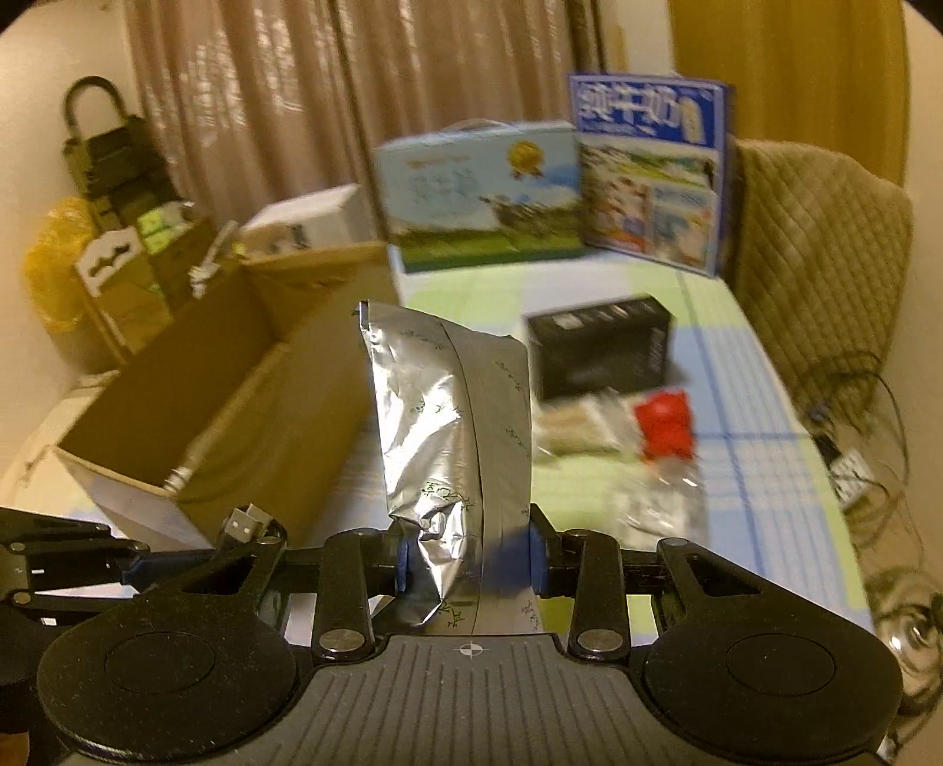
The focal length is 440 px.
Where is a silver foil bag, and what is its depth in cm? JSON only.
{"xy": [453, 395], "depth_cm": 12.9}
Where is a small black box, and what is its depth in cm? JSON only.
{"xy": [584, 349], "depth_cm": 35.2}
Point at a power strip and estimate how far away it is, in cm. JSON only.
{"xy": [846, 477], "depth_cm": 51.7}
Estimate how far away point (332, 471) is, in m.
0.36
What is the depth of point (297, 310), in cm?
51.3
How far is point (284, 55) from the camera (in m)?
1.09
